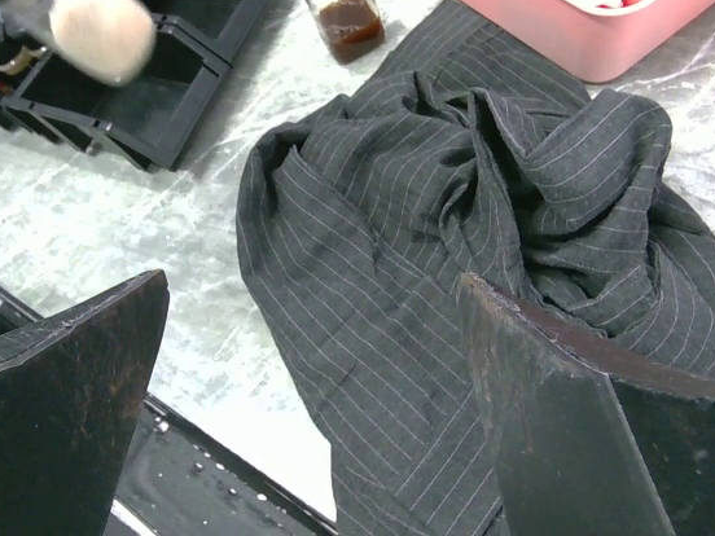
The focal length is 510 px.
### Please report the distance between the fingertips and the dark striped cloth at (x=448, y=214). Roughly is fine.
Approximately 20 cm.

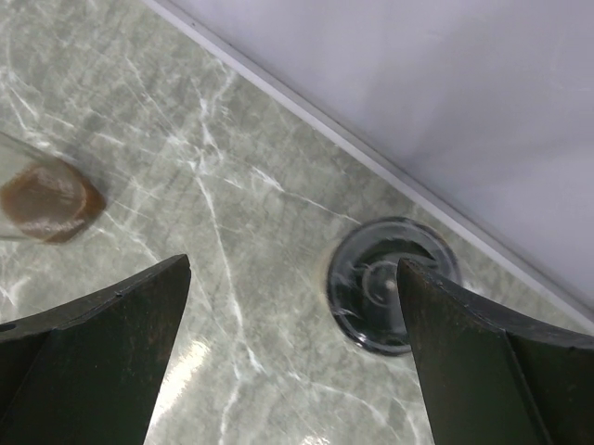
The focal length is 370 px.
### Please report the distance between the fingertips and the small brown jar at (x=45, y=199). Roughly is fine.
Approximately 21 cm.

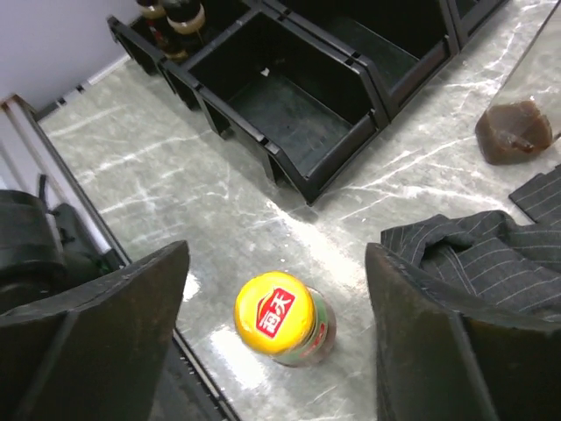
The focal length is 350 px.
### Please report the distance between the fingertips and the yellow-capped jar at (x=279, y=317). Roughly is fine.
Approximately 3 cm.

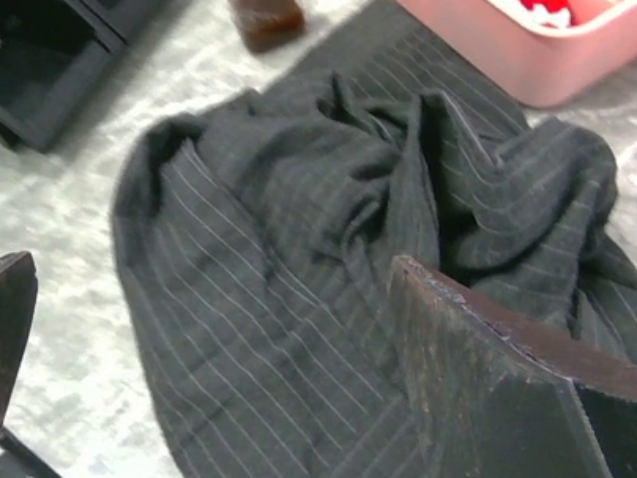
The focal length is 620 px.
### Please report the distance between the fingertips and the dark striped cloth at (x=344, y=227). Roughly is fine.
Approximately 22 cm.

